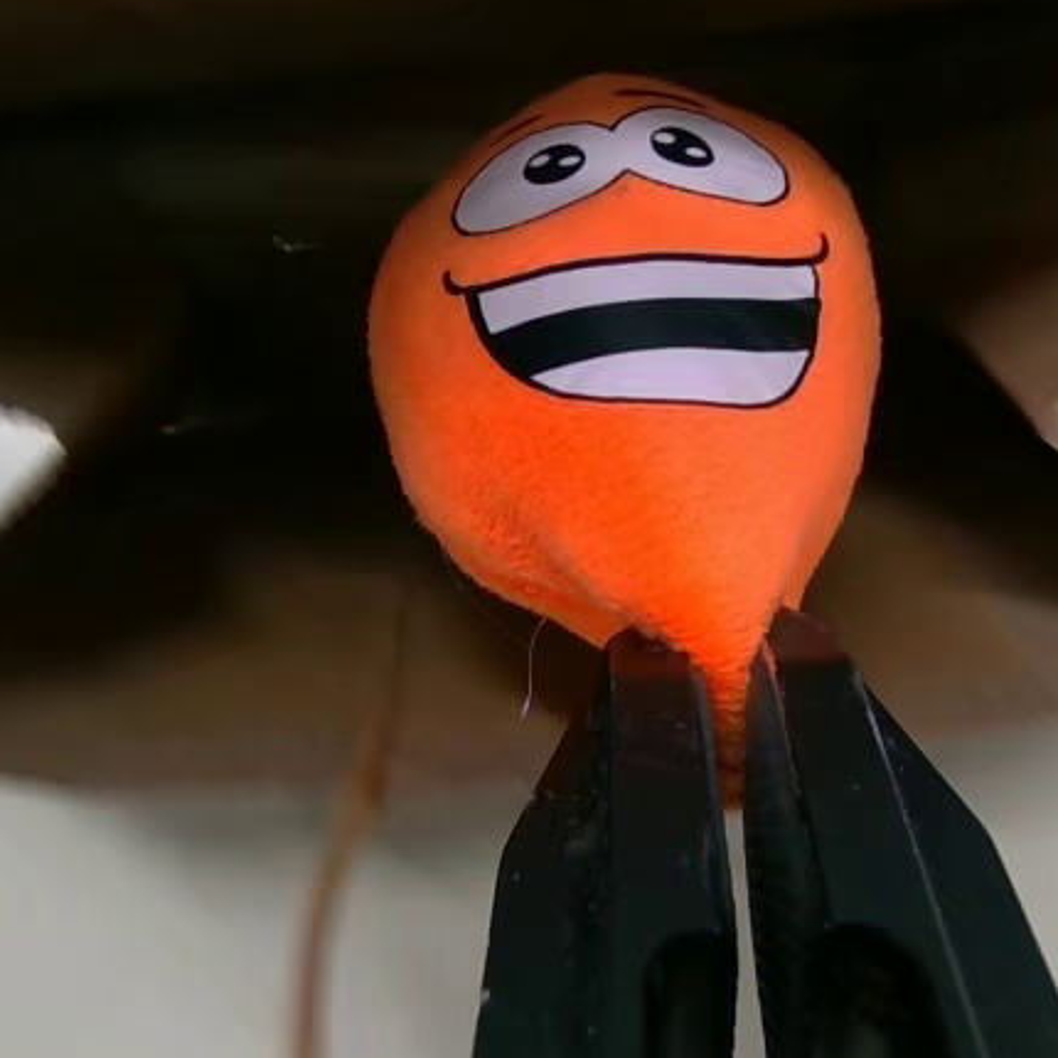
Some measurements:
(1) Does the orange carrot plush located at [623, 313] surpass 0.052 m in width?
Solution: Yes
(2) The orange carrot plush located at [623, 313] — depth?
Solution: 106 mm
